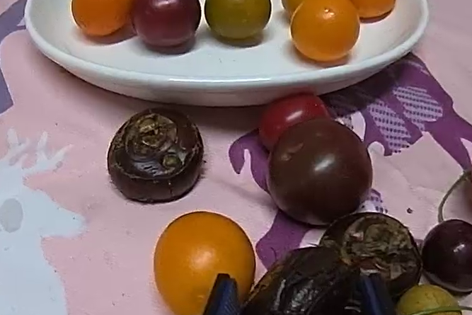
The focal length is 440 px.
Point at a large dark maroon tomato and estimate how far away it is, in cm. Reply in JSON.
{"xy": [318, 171], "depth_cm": 15.6}
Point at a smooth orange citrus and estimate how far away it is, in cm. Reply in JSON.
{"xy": [204, 260], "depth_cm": 12.9}
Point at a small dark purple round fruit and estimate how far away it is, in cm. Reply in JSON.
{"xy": [458, 256], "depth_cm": 14.9}
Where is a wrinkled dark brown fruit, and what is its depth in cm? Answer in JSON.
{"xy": [296, 309], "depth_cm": 11.3}
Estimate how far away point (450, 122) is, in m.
0.228
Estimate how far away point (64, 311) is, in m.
0.138
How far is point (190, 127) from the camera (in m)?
0.181
